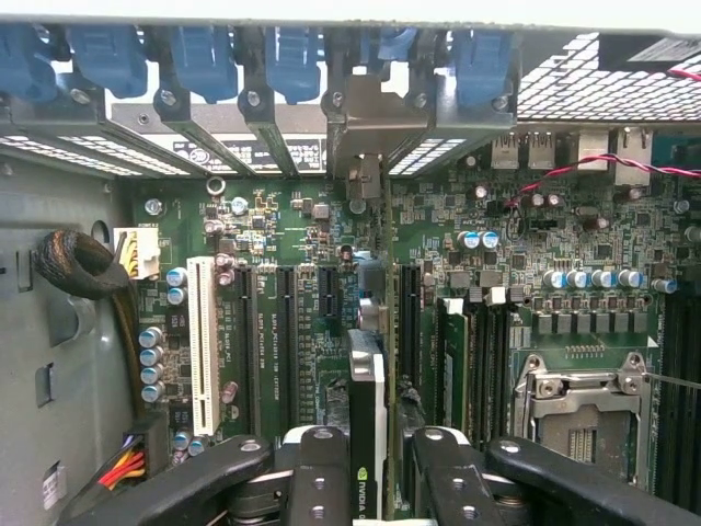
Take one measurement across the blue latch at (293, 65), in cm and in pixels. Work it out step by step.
True size: about 1.1 cm
Opposite edges: (265, 65), (317, 65)
Size in the image = 317 - 265 = 52 px
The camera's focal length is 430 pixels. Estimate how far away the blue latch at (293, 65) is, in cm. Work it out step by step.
Depth = focal length * true size / size in the image = 430 * 1.1 / 52 = 9.1 cm
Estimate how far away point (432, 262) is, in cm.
22.0
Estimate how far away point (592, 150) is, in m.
0.190
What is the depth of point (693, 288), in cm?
22.1
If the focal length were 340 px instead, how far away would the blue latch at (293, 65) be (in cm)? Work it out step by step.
Depth = focal length * true size / size in the image = 340 * 1.1 / 52 = 7.2 cm
